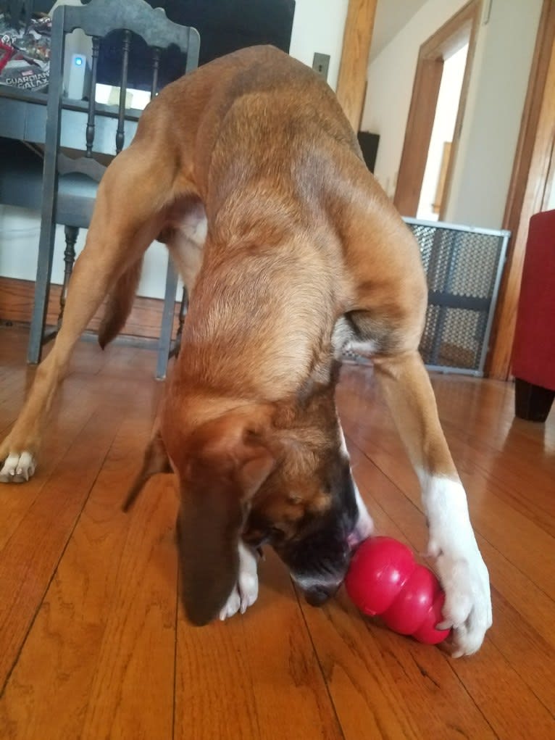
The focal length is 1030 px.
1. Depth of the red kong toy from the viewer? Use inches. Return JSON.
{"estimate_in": 30.9}
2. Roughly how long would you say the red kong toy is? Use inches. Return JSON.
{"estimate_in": 3.7}
